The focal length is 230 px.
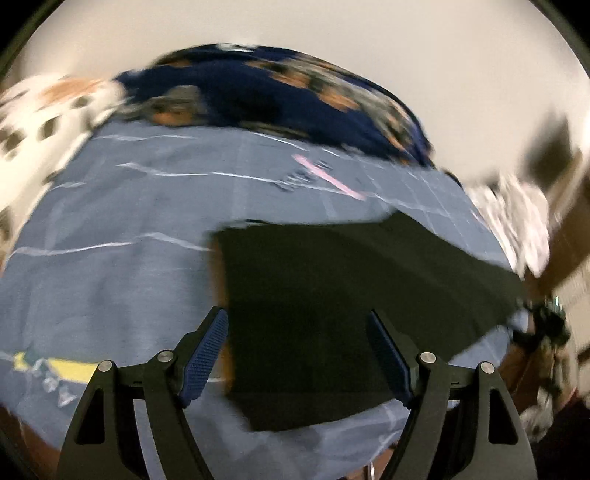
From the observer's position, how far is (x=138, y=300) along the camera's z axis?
0.156m

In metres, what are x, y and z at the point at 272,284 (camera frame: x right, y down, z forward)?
(-0.020, 0.030, 0.193)

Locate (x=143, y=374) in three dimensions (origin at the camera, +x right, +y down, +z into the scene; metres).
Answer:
(-0.053, 0.043, 0.057)

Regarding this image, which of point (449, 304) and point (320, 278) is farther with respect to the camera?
point (449, 304)

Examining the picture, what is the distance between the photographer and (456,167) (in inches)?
32.67

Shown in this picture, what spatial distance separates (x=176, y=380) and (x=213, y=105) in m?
0.414

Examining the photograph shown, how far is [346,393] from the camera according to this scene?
0.155 metres

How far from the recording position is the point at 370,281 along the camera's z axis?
237 mm

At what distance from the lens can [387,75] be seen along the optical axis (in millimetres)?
472

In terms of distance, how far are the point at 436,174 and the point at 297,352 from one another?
0.779m

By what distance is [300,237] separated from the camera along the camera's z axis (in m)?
0.243

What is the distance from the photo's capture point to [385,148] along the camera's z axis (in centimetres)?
47.8

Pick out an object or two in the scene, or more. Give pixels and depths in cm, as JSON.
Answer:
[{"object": "flat black fabric pants", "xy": [350, 295], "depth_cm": 21.4}]

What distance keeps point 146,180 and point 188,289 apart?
0.167 m

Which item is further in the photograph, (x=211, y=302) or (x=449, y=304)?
(x=449, y=304)

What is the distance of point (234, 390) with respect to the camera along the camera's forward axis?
5.46 inches

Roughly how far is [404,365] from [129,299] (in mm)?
201
